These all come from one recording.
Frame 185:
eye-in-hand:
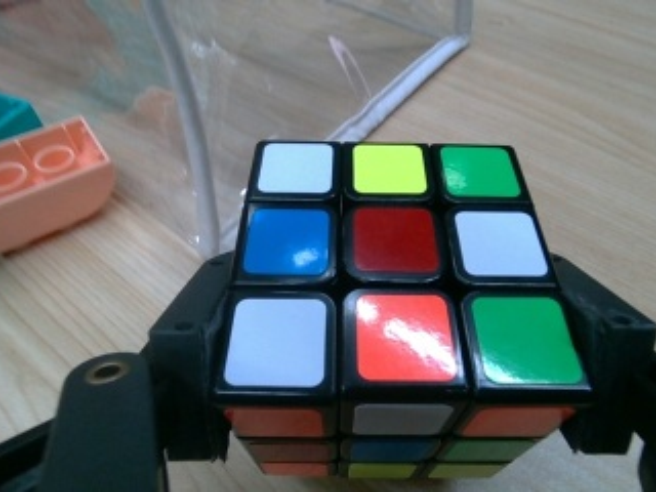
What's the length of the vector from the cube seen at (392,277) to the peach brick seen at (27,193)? roughly 13.5 cm
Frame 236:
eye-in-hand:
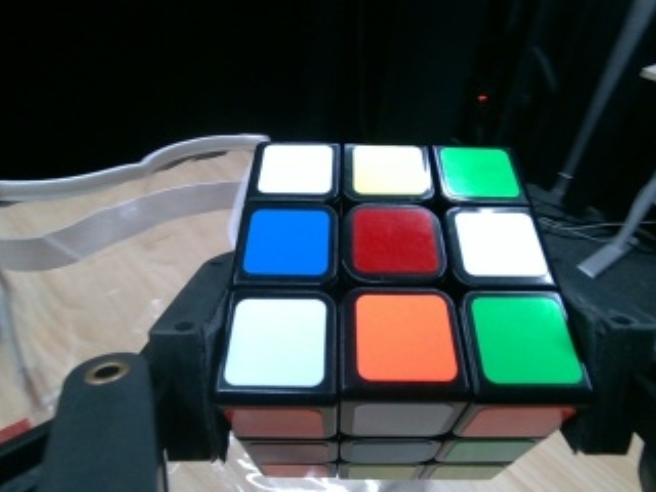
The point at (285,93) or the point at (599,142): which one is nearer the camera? the point at (285,93)
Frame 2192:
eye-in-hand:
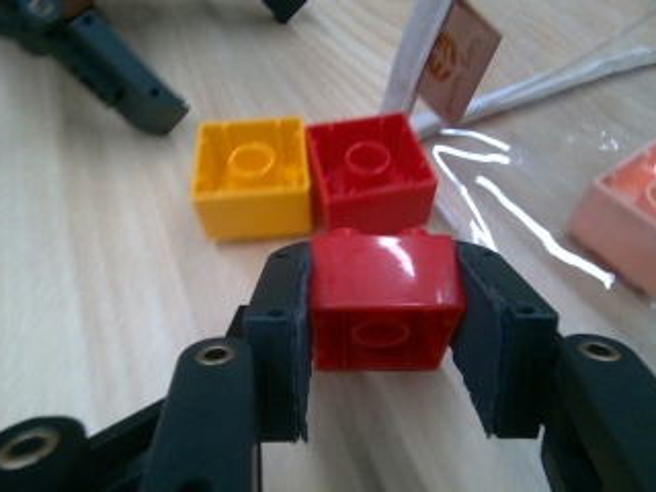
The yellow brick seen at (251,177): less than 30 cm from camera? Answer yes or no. yes
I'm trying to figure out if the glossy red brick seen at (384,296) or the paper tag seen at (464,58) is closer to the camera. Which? the glossy red brick
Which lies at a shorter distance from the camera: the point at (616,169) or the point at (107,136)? the point at (616,169)
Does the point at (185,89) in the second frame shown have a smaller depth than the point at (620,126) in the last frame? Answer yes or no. no
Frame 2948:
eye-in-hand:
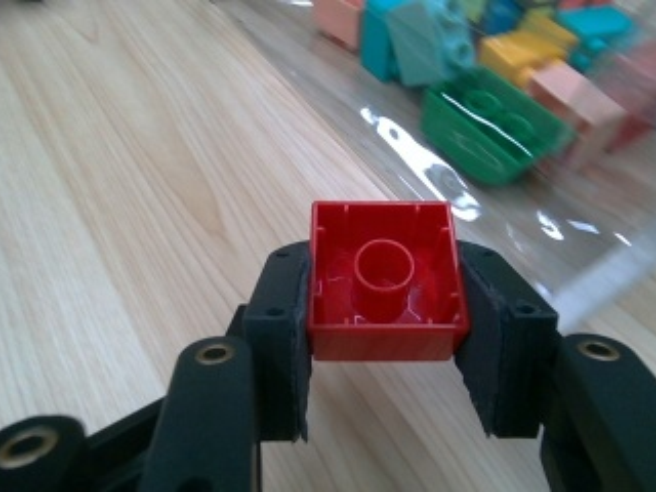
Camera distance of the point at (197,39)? roughly 22.7 cm
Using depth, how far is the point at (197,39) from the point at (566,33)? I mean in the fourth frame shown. roughly 17.1 cm
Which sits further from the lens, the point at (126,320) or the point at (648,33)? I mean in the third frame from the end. the point at (648,33)
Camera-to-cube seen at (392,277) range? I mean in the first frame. roughly 7.2 cm
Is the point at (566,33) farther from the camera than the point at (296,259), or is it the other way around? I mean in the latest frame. the point at (566,33)
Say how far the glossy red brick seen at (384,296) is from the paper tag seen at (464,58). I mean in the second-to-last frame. roughly 7.3 cm
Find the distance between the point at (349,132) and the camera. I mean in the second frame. roughly 172.2 cm
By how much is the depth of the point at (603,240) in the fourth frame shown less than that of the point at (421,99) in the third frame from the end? 146.9 cm
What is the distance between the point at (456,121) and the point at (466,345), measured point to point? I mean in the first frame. roughly 17.0 cm
